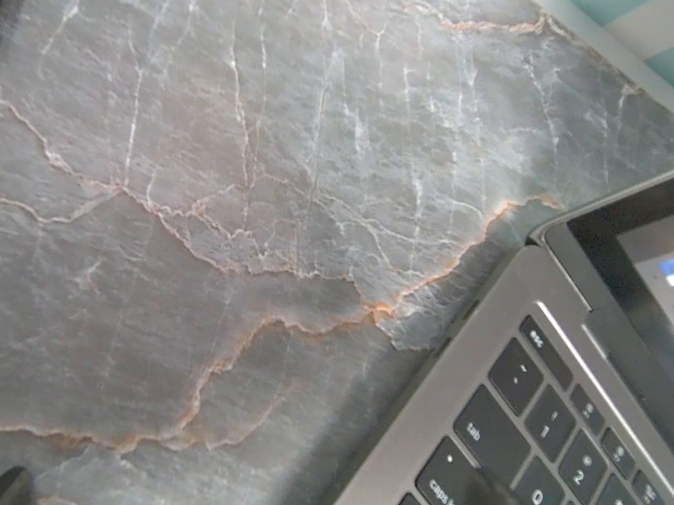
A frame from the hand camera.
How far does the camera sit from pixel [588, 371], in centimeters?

16.5 centimeters

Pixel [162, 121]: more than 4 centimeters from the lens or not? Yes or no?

Yes

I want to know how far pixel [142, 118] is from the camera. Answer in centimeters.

10.5 centimeters

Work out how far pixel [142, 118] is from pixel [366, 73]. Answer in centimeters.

7.2 centimeters

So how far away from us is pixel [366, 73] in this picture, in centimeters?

14.2 centimeters

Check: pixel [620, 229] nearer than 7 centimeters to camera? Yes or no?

No

